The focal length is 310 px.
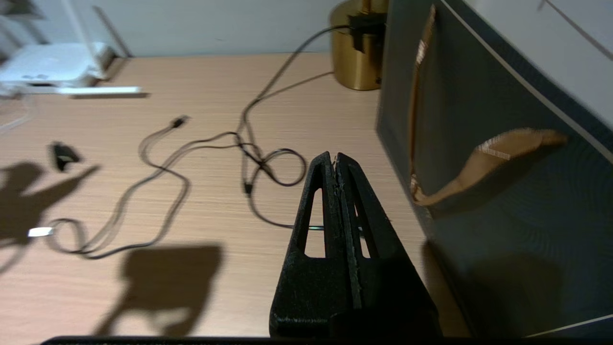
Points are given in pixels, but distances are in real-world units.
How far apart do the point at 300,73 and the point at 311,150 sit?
192 millimetres

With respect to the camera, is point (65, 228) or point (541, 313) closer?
point (541, 313)

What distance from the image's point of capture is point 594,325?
0.581 ft

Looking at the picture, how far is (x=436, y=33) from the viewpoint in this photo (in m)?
0.25

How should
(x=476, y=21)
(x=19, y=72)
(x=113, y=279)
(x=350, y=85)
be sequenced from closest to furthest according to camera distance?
(x=476, y=21)
(x=113, y=279)
(x=350, y=85)
(x=19, y=72)

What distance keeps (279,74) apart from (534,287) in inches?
20.47

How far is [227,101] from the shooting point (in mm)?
575

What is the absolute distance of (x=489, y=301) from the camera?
0.28 meters

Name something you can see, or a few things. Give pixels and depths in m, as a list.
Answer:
- dark gift bag (479, 167): 0.181 m

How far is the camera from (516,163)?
204 mm

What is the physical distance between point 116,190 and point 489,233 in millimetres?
511

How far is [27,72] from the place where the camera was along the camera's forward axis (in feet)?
2.09

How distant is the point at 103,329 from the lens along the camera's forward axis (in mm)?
366

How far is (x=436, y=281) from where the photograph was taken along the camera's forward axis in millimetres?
365

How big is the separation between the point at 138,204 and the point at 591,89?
518mm

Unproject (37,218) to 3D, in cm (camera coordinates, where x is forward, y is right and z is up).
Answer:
(48.0, -42.0, -7.0)

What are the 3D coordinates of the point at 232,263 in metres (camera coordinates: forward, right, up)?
(0.399, -0.095, -0.117)

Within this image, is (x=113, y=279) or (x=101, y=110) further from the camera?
(x=101, y=110)
